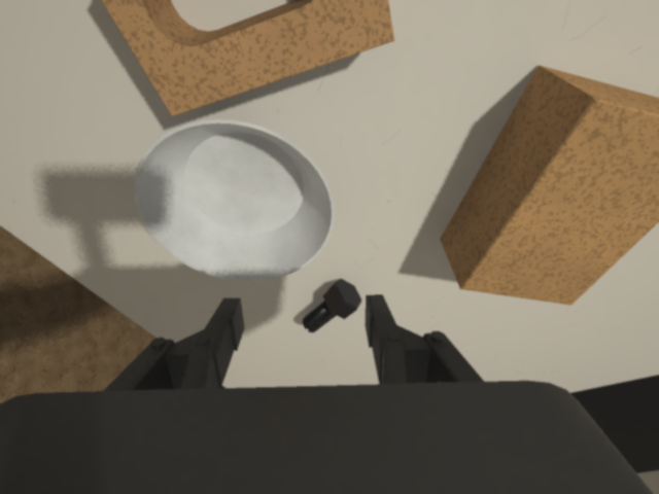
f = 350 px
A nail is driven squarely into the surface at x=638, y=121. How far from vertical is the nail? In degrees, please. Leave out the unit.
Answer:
0
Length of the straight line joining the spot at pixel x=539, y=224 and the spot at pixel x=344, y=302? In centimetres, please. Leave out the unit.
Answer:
13.6
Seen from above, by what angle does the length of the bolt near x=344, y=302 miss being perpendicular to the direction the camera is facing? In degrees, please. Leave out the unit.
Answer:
50
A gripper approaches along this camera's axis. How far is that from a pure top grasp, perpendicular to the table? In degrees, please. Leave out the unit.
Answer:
41
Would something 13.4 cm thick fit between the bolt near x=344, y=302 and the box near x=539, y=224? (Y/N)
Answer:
N.
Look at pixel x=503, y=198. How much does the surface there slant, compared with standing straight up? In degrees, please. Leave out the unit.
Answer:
0
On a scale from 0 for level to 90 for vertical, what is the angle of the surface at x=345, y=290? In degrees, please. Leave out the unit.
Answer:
89
